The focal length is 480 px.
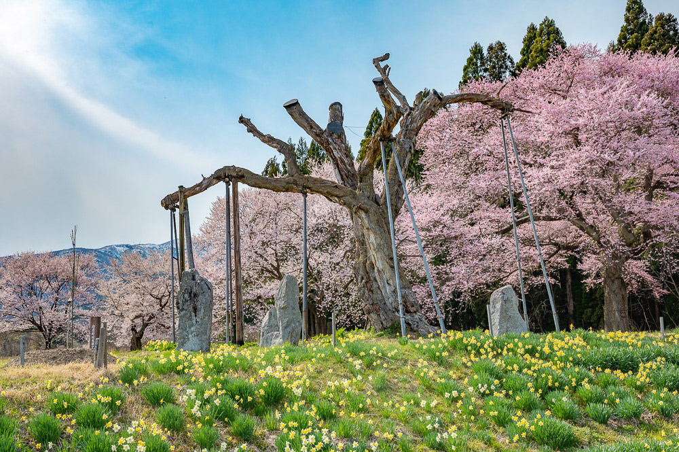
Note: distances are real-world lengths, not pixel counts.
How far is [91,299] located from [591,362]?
3393 cm

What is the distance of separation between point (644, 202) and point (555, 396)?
10465 millimetres

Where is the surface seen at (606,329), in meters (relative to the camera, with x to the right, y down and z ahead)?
(7.95, 3.08, 14.42)

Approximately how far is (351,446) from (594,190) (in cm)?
1275

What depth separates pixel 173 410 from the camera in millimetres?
4836

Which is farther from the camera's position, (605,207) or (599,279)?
(599,279)

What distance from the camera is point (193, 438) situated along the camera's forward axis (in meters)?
4.61

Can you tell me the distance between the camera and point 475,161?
19.3 metres

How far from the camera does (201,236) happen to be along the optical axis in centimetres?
2444

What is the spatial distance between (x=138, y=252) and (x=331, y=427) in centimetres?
2689

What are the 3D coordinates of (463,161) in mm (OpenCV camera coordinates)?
(5065, -2637, 19766)

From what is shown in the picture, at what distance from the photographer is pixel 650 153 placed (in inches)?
531

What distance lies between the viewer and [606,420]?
17.8 feet

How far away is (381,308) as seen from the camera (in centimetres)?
1086

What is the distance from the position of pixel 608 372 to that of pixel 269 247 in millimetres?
16502

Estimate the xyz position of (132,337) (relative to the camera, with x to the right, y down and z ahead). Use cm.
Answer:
(-1080, 580, 2517)

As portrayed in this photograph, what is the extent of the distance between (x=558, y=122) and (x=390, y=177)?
6.73 m

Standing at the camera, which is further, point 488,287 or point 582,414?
point 488,287

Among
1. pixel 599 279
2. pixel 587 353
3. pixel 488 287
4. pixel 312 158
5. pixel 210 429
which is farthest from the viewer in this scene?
pixel 312 158

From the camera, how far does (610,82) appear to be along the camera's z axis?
49.5 feet

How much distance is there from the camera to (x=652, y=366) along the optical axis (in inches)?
255

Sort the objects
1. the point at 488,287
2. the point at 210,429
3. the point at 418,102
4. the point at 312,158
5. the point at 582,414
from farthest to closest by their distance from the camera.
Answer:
1. the point at 312,158
2. the point at 488,287
3. the point at 418,102
4. the point at 582,414
5. the point at 210,429

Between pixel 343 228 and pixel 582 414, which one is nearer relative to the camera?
pixel 582 414
